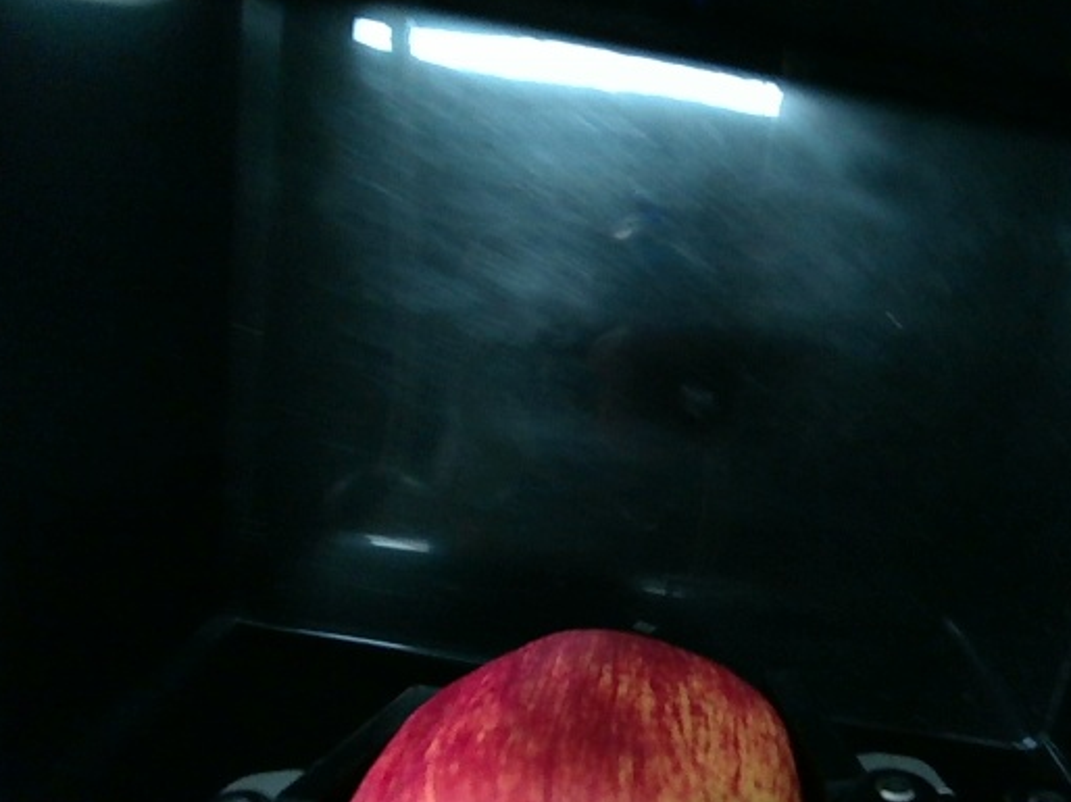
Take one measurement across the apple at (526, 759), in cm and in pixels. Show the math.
True span ≈ 6.0 cm
Edge pixels: (378, 759), (792, 759)
Span in the image = 792 − 378 = 414 px
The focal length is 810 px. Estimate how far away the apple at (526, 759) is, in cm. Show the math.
Distance = focal length × true span ÷ span in the image = 810 × 6.0 ÷ 414 = 11.7 cm
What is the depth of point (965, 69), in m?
0.219
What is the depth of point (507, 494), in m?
0.279
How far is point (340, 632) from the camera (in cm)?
29.1
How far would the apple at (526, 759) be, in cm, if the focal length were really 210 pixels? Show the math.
Distance = focal length × true span ÷ span in the image = 210 × 6.0 ÷ 414 = 3.0 cm
